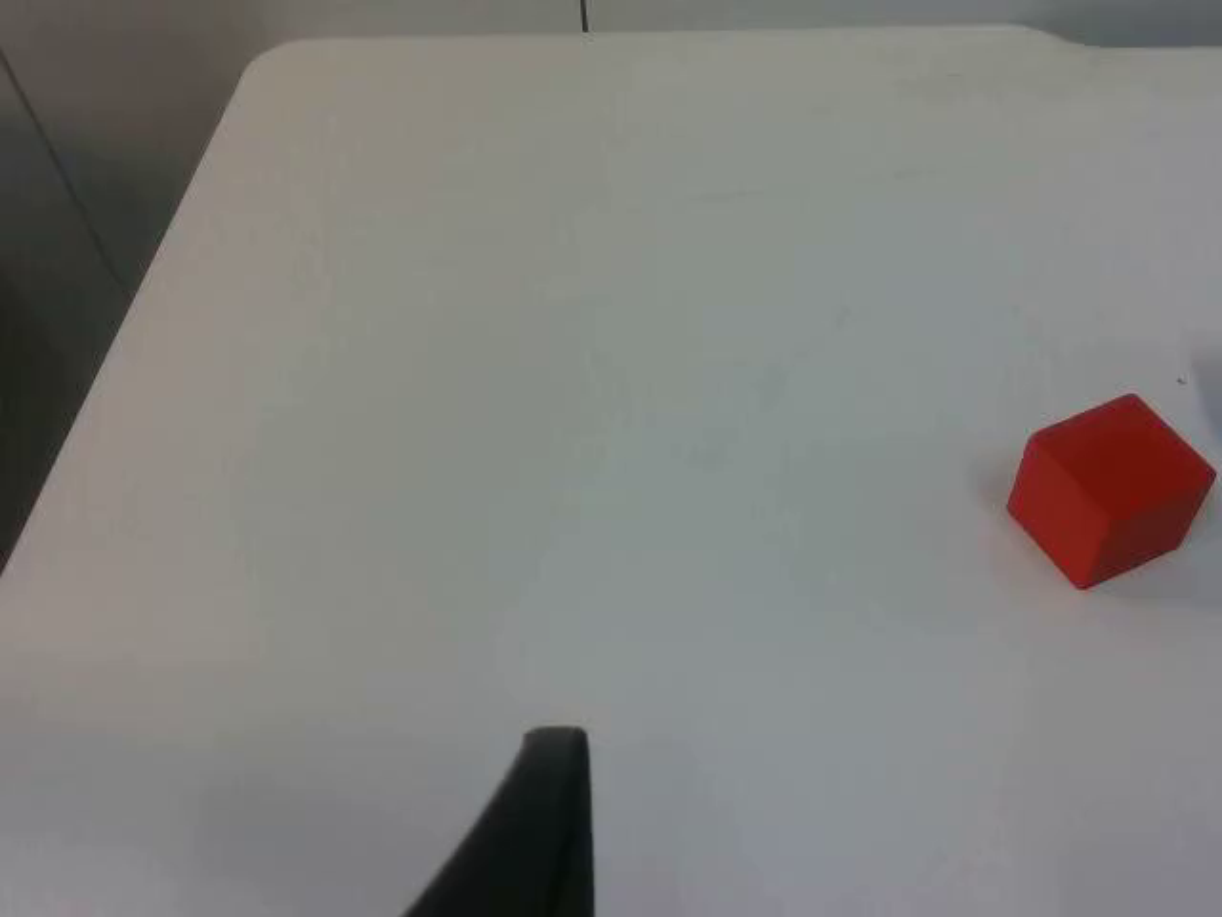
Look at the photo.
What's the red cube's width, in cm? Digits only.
6.6
